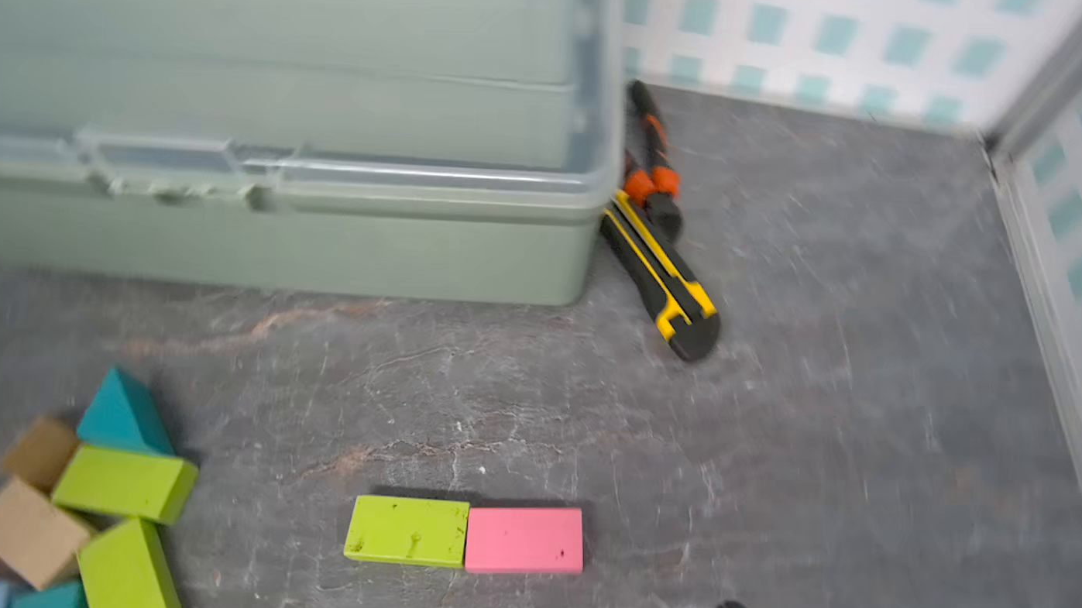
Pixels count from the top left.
End to end, the pink bar seen at x=525, y=541 spans about 6.1 centimeters.
As for the yellow-black utility knife and the green bar seen at x=408, y=530, the farther away is the yellow-black utility knife.
